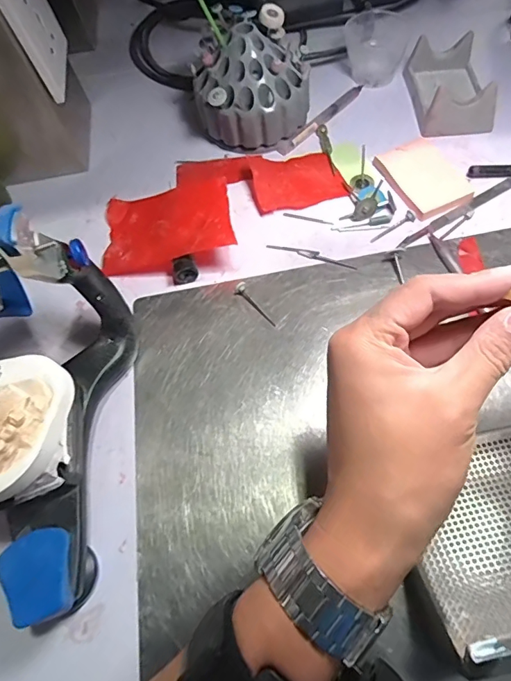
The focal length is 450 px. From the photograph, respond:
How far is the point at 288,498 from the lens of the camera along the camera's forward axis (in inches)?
10.85

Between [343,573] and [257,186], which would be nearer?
[343,573]

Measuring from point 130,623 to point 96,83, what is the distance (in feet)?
1.640

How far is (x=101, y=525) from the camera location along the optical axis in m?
0.284

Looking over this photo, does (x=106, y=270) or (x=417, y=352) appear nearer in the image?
(x=417, y=352)

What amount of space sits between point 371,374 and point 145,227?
0.254 meters

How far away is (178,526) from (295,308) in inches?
6.31

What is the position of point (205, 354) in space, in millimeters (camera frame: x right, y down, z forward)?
(-35, 9, 324)

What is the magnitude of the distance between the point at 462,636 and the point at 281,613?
0.269 feet

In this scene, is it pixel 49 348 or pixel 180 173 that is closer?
pixel 49 348

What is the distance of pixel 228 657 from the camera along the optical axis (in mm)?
181

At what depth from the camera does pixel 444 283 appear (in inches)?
7.43

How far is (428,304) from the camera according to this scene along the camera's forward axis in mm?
190

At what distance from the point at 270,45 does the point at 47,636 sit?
43.4 cm

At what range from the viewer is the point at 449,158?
38.0cm

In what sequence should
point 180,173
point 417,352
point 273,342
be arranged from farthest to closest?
point 180,173 > point 273,342 > point 417,352

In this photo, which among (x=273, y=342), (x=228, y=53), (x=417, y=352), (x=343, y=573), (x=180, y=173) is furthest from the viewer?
(x=180, y=173)

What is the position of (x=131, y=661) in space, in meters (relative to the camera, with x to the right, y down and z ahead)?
(-0.063, 0.164, 0.254)

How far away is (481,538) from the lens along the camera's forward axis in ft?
0.781

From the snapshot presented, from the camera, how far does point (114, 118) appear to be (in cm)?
45.0

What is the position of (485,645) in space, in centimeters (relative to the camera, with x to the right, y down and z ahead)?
(8.7, 11.5, 17.5)

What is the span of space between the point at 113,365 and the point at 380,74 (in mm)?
385

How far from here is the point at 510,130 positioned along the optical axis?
0.394 metres
